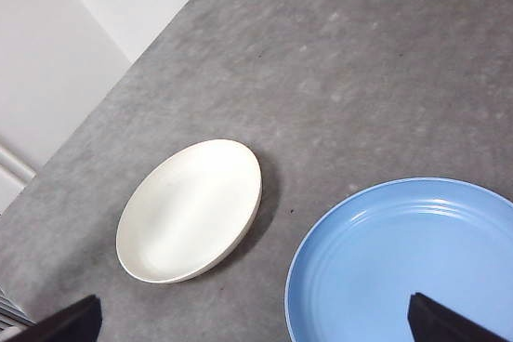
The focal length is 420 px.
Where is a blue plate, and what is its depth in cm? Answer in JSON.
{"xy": [446, 240], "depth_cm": 34.8}
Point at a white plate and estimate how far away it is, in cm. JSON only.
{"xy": [192, 210], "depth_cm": 51.7}
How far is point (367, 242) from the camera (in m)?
0.376
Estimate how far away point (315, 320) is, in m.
0.356
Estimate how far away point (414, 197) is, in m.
0.372
